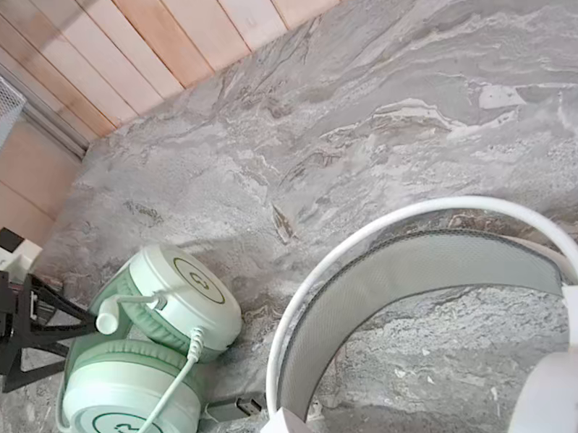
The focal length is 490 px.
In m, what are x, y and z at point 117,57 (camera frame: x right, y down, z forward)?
(-0.272, -0.227, 0.774)

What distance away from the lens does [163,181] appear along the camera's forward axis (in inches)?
24.57

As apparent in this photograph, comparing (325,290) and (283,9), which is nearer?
(325,290)

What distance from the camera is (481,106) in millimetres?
383

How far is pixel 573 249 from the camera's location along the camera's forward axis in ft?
0.763

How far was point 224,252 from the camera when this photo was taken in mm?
465

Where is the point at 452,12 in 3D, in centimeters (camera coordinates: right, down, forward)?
(13.6, -15.9, 46.3)

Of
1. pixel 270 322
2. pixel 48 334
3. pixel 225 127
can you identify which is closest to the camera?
pixel 270 322

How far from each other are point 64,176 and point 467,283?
0.813 m

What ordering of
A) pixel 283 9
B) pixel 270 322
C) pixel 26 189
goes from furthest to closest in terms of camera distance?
pixel 26 189
pixel 283 9
pixel 270 322

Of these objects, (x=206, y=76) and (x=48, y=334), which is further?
(x=206, y=76)

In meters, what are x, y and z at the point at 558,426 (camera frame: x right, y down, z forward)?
(0.083, 0.062, 0.152)

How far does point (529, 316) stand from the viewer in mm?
276

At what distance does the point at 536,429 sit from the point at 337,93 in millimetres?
386

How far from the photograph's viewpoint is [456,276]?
300 mm

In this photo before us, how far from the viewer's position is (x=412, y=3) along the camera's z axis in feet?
1.658

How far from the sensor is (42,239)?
848 millimetres

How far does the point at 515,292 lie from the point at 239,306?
21.3 centimetres

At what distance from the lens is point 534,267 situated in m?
0.249

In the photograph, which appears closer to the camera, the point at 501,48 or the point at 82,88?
the point at 501,48

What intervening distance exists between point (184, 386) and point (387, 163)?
0.227 meters

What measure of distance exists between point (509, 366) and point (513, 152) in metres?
0.140

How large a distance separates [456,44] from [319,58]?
158 millimetres
